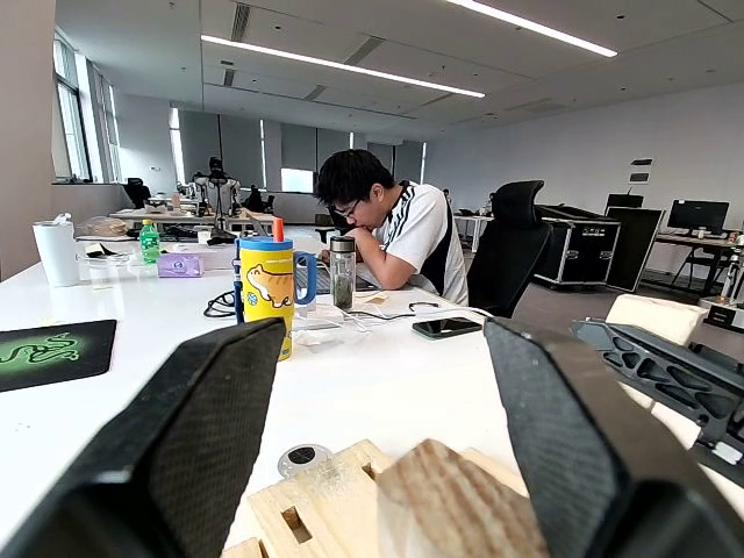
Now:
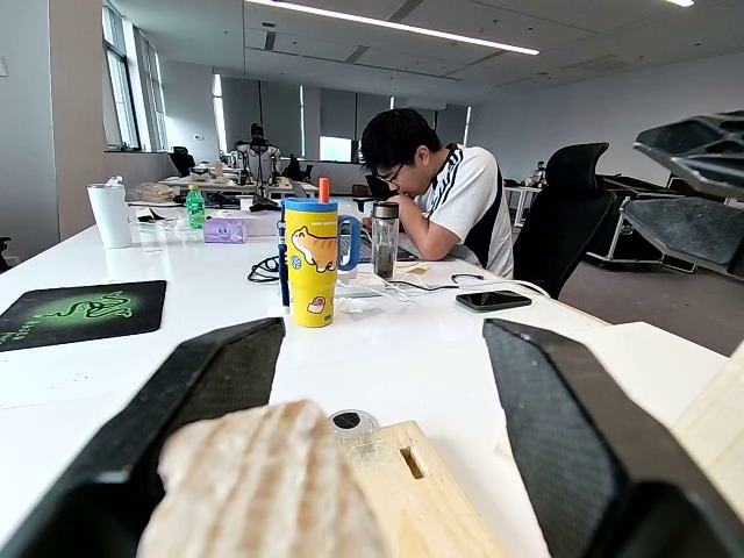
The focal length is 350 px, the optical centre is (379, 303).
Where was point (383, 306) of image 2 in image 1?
[342, 337]
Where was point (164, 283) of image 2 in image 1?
[114, 322]
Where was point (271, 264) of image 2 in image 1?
[229, 298]
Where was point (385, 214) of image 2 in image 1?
[342, 248]
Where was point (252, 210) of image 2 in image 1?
[210, 244]
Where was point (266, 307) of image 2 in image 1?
hidden
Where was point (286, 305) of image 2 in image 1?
hidden
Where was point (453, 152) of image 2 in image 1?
[406, 189]
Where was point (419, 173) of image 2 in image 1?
[374, 208]
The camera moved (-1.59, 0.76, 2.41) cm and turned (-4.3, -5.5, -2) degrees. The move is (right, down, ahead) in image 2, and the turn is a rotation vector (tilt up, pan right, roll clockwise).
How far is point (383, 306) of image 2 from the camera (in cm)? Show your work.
In image 1: (342, 337)
Lens distortion: small
Corrected for the turn = (342, 337) rotated by (4.3, 5.5, 2) degrees = (375, 310)
Parallax in x = 375 - 383 = -8 px, too small to triangulate
Depth ≈ 69.5 cm
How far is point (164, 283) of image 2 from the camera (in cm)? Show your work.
In image 1: (114, 322)
Lens distortion: small
Corrected for the turn = (114, 322) rotated by (4.3, 5.5, 2) degrees = (163, 287)
Parallax in y = 287 - 283 = 4 px, too small to triangulate
Depth ≈ 75.1 cm
